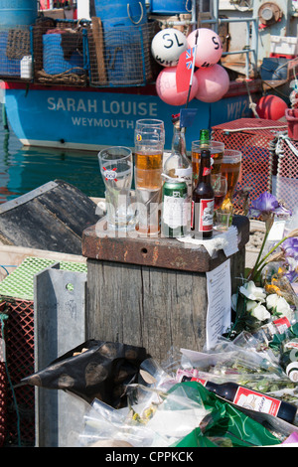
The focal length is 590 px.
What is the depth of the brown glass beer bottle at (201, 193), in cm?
253.5
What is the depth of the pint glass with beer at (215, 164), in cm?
276.0
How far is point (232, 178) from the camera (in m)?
2.822
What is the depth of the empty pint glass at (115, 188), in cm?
273.4
